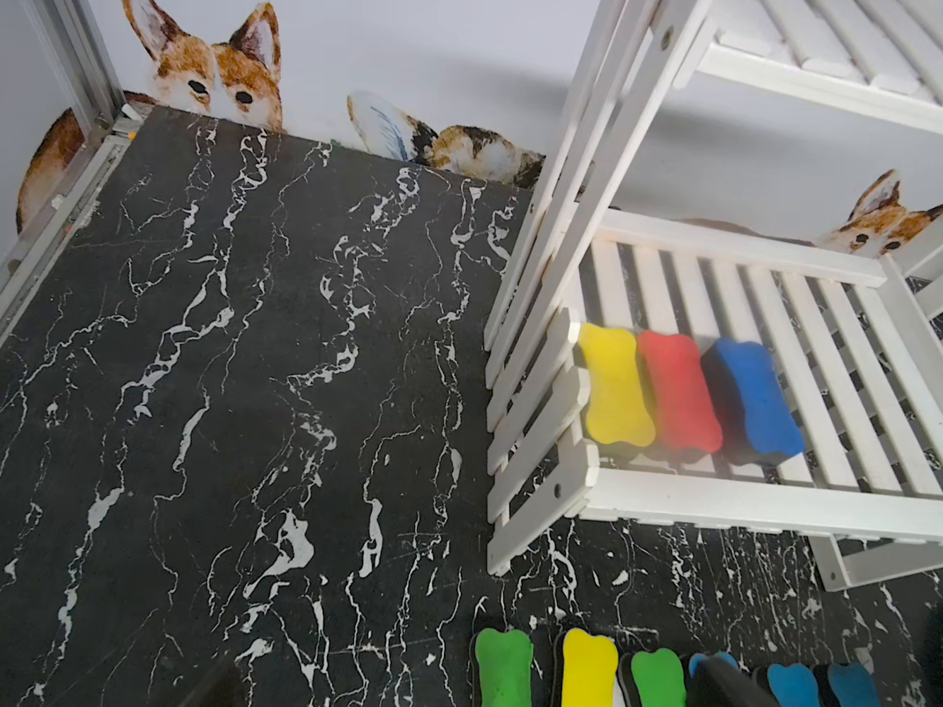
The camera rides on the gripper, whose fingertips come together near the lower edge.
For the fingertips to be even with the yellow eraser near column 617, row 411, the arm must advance 154 millimeters.
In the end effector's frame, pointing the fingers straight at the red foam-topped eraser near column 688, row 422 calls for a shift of 114 millimeters right and 26 millimeters down.
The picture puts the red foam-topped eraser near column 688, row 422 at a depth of 245 millimeters.
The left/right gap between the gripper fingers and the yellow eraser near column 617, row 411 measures 76 millimeters right.
